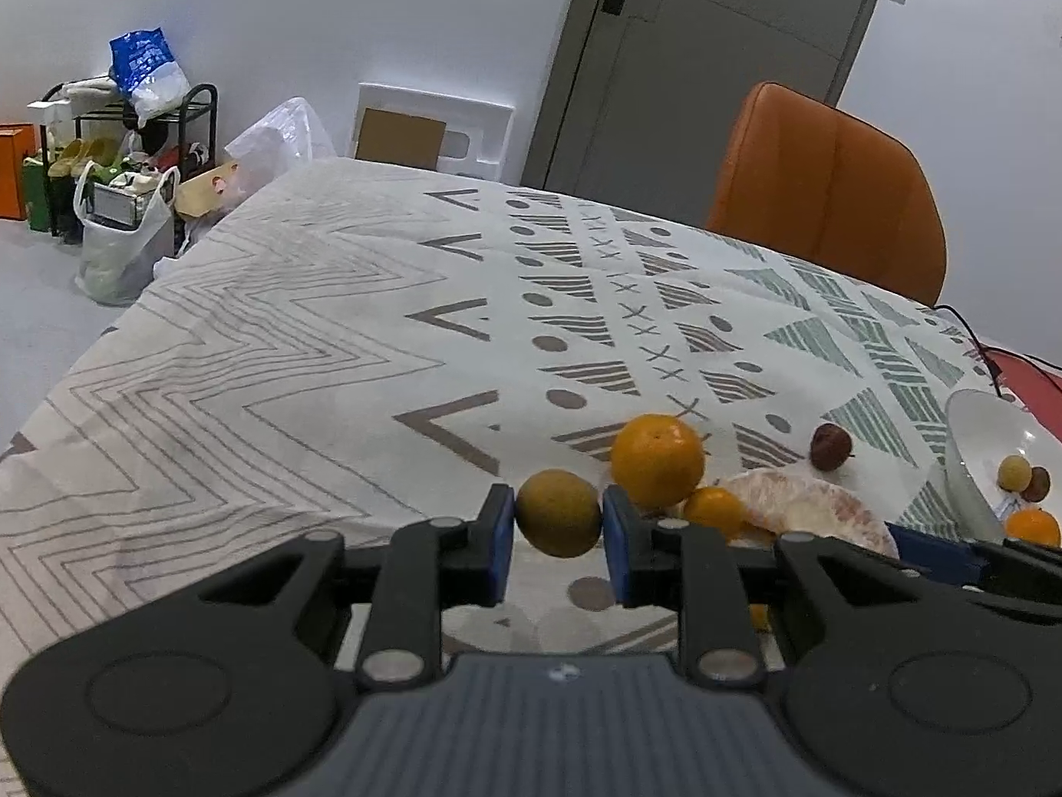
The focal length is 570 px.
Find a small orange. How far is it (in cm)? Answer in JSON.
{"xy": [658, 451], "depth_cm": 22.0}
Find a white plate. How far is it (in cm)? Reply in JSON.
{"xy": [987, 427], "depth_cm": 33.4}
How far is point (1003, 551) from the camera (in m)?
0.168
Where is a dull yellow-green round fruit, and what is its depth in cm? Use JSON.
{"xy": [556, 503], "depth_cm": 13.5}
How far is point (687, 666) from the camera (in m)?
0.060
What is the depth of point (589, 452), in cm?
24.7
